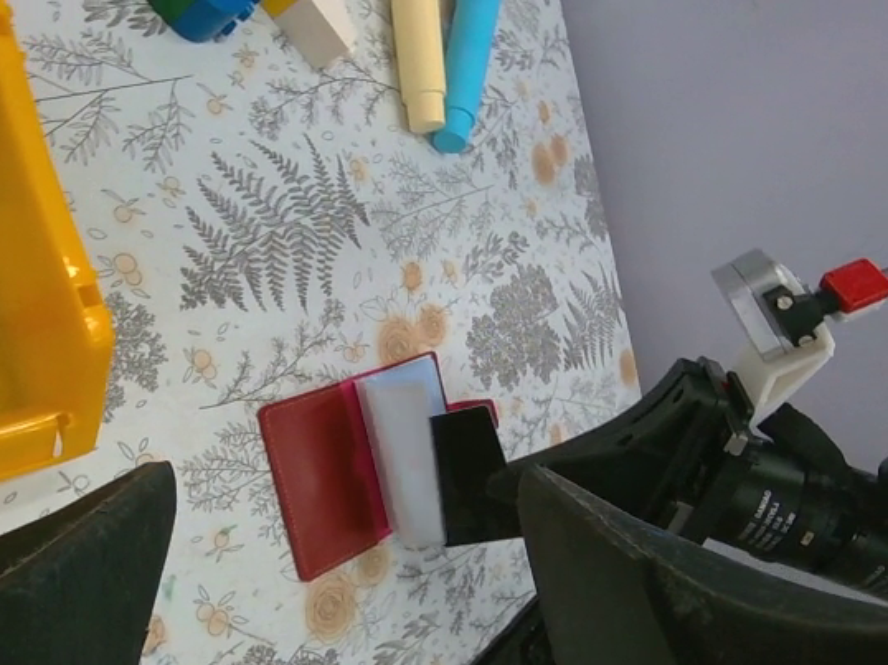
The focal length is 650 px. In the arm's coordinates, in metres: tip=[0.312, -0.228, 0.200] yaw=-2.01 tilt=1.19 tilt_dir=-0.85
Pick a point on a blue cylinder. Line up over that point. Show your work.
Blue cylinder: pixel (467, 99)
Going straight down, the gripper lands at: (49, 484)
Offset right in the picture ≈ 0.256 m
Offset up in the picture ≈ 0.280 m
Picture right, in the arm's axes = (cos(yaw), sin(yaw)) = (cos(-2.01), sin(-2.01)) = (-0.425, -0.905)
Picture up, in the arm's axes = (-sin(yaw), cos(yaw)) = (0.905, -0.425)
Move = offset right * picture right + offset up * picture up = 0.256 * (-0.425, -0.905) + 0.280 * (0.905, -0.425) = (0.145, -0.351) m
New position = tip + move = (0.312, -0.228) + (0.145, -0.351) = (0.457, -0.579) m
Distance to move = sqrt(0.145^2 + (-0.351)^2) = 0.380 m
Lined up to begin with (within 0.02 m)? 0.380 >= 0.02, so no
